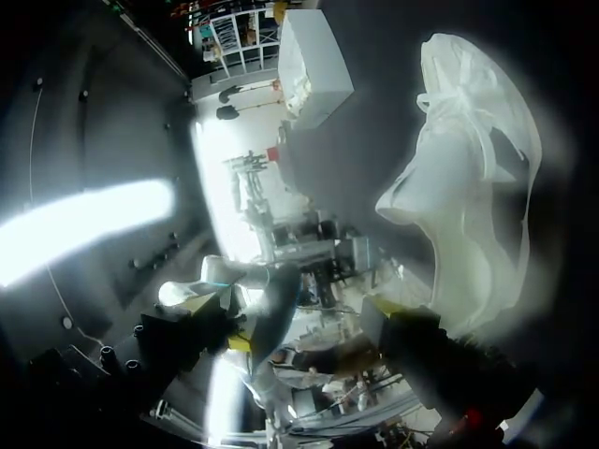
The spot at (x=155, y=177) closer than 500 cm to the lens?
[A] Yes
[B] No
[A]
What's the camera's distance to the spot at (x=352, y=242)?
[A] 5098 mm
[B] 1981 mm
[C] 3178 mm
[B]
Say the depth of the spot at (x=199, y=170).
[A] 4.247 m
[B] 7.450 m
[A]
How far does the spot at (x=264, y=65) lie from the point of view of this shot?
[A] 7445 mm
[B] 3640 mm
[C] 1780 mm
[B]
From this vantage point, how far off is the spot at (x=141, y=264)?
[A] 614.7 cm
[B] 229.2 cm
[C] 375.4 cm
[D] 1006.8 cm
[B]
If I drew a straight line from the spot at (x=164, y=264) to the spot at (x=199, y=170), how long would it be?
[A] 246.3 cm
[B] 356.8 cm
[A]
